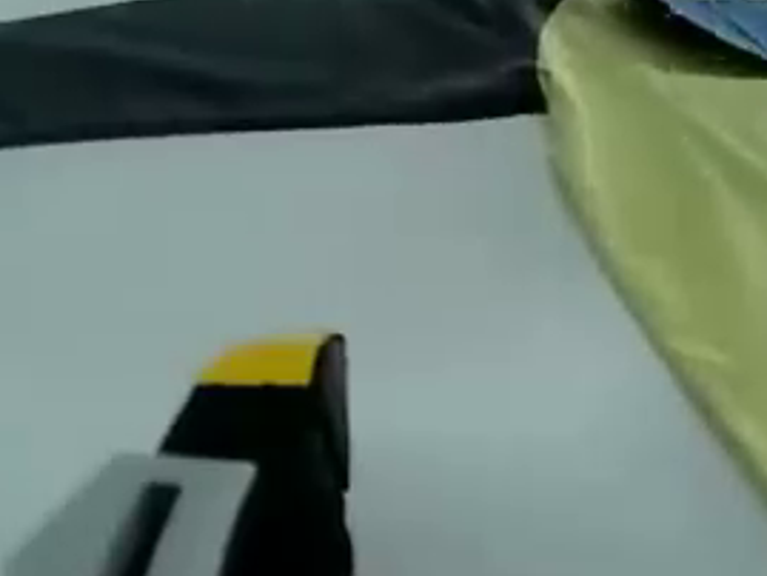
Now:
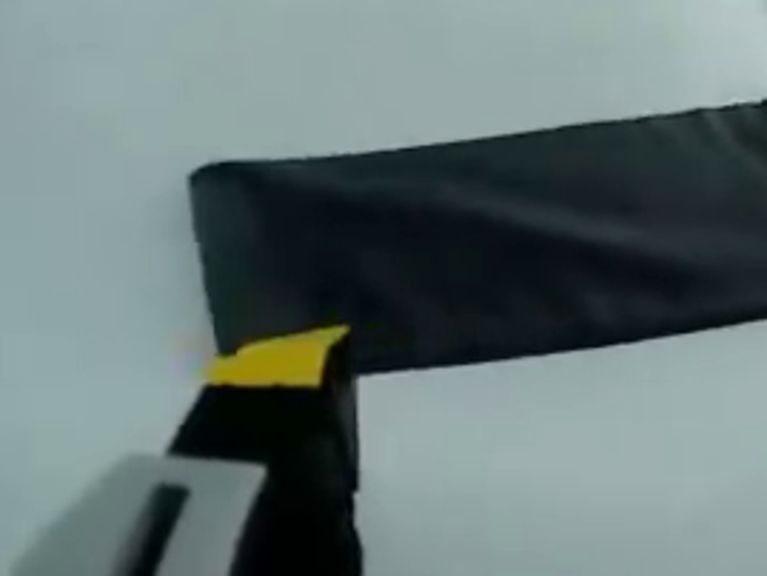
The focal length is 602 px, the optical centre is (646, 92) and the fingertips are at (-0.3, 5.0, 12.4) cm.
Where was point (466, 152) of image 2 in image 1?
[118, 11]
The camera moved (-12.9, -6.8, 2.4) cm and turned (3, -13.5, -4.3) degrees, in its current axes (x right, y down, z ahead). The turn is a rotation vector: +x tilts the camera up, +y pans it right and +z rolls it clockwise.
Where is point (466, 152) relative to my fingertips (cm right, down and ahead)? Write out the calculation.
In image 1: (118, 11)
Lens distortion: too large to triangulate
Depth by eye ≈ 23.7 cm
Right of the camera ≈ -7.4 cm
Down from the camera ≈ 2.4 cm
Offset = (right, down, depth) - fingertips = (-7.4, 2.4, 23.7) - (-0.3, 5.0, 12.4) = (-7.1, -2.6, 11.3) cm
Between the fingers? no
